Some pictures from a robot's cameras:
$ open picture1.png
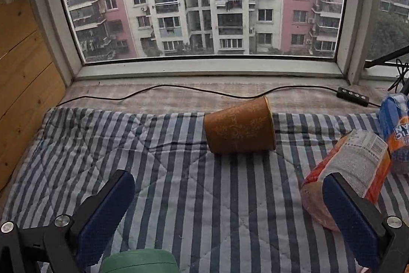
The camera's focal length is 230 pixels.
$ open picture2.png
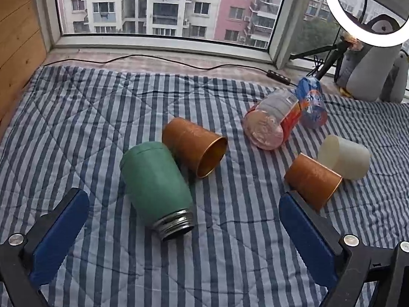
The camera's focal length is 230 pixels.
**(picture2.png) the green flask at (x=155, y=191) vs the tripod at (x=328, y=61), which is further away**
The tripod, I'd say.

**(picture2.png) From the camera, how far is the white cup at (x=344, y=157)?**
Maybe 32.6 centimetres.

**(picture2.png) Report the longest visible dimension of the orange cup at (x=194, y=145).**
It comes to about 10.0 centimetres.

